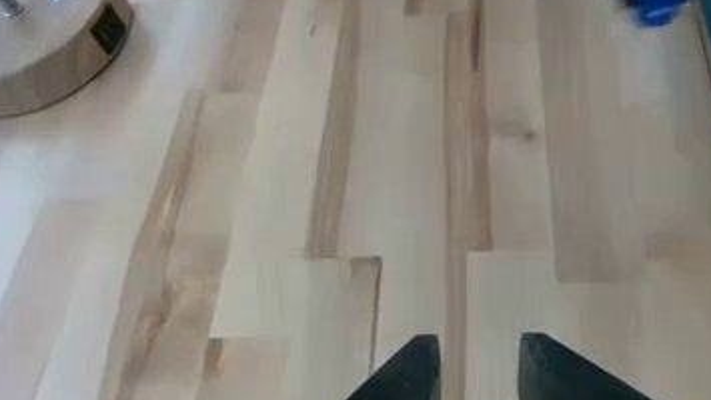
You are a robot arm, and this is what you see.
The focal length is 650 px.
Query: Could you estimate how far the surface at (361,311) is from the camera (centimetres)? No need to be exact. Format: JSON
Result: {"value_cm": 32}
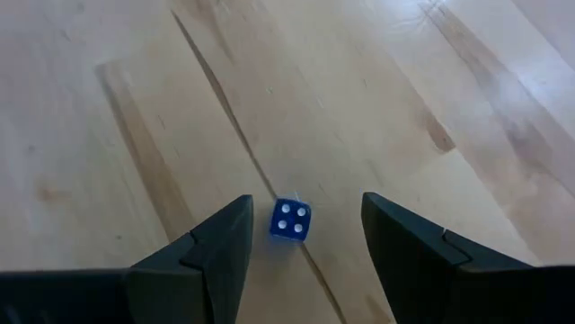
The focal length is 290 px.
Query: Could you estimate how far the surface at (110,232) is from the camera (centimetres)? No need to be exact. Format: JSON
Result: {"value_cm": 11}
